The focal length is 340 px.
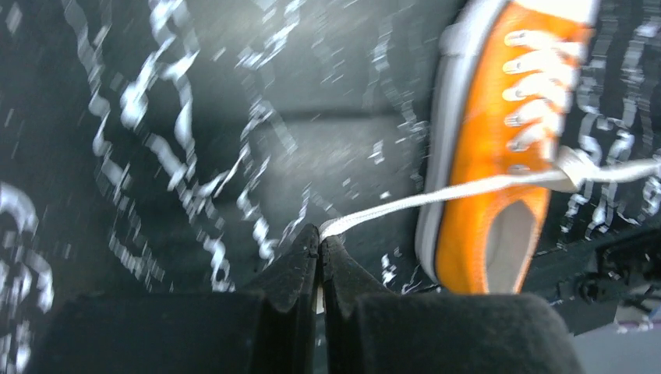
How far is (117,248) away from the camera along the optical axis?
0.214 meters

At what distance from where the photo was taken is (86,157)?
194 millimetres

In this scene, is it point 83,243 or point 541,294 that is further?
point 541,294

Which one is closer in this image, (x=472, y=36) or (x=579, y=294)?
(x=472, y=36)

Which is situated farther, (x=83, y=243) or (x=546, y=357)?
(x=83, y=243)

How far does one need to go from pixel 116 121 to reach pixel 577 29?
28.1 cm

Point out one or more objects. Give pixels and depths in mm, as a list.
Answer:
- shoe (487, 156): 222 mm

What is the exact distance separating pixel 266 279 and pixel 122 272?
0.180m

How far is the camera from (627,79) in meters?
0.300

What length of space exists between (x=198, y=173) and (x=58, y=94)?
8.4cm

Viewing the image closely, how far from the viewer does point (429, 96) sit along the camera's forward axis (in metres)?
0.247

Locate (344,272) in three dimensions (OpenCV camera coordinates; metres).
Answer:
(0.005, 0.022, 0.091)

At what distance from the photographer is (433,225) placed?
0.256 meters

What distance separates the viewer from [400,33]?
0.227 m

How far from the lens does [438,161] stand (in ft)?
0.813

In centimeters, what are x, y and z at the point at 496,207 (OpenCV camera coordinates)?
(11.6, 1.2, 22.5)

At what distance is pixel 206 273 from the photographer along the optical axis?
0.777 ft

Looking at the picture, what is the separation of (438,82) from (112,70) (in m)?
0.210
